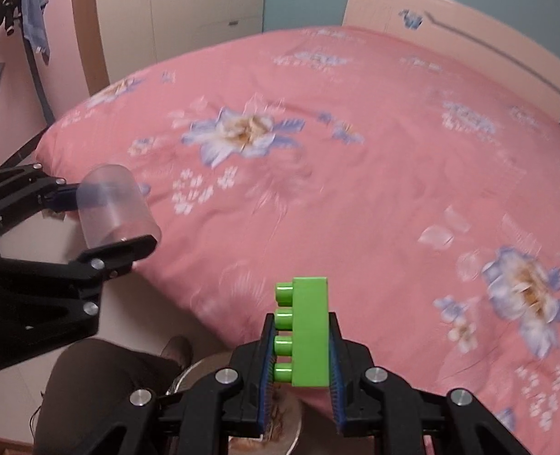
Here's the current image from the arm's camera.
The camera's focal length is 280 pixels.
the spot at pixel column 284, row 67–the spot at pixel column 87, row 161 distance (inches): 26.6
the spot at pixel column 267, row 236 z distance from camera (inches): 13.4
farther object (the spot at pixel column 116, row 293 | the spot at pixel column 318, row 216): spot at pixel column 116, row 293
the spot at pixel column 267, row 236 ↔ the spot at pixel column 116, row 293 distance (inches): 30.7
